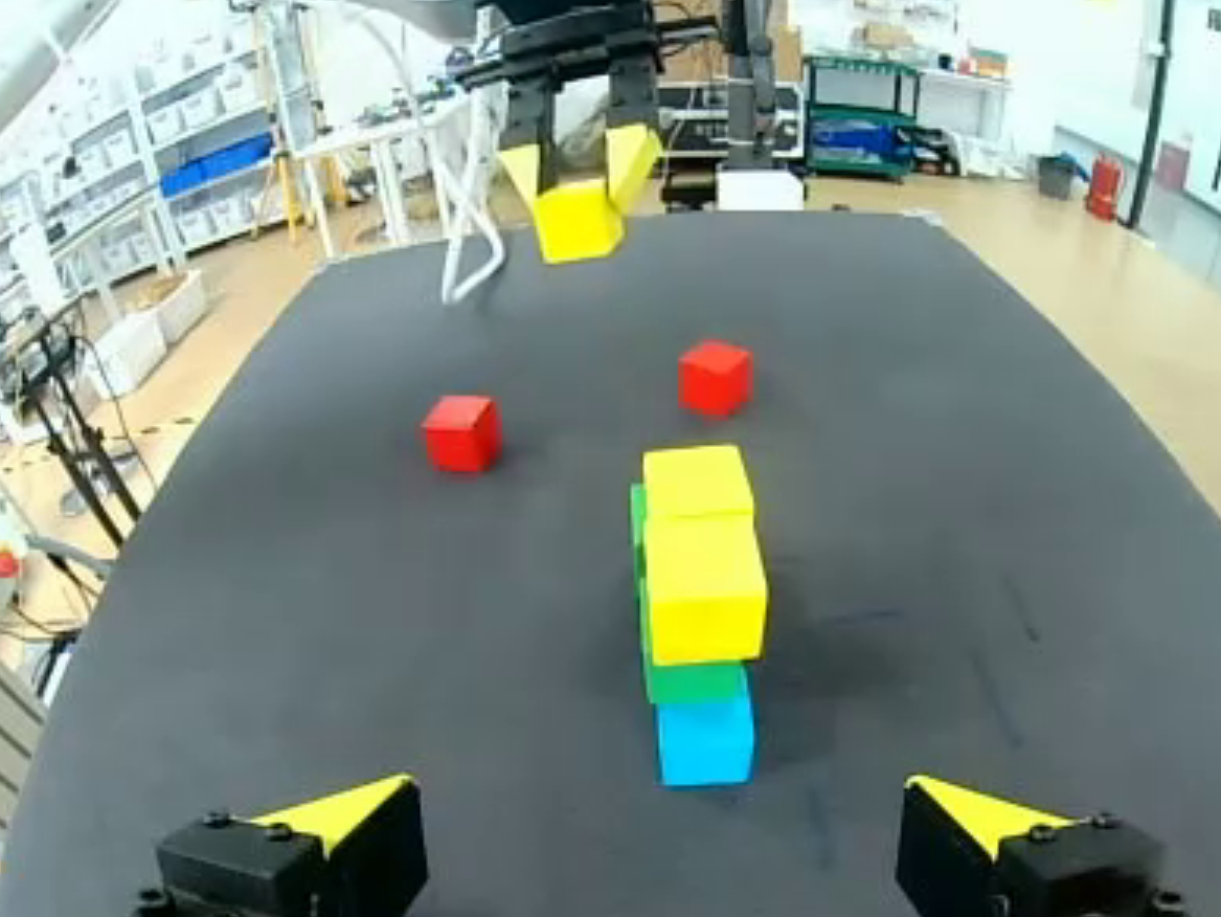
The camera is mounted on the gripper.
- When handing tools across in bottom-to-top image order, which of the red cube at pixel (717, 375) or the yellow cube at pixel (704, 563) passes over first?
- The yellow cube.
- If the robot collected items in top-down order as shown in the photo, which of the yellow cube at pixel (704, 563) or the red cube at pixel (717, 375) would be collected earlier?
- The red cube.
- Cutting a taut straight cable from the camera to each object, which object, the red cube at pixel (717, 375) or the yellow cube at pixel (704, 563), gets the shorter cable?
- The yellow cube.
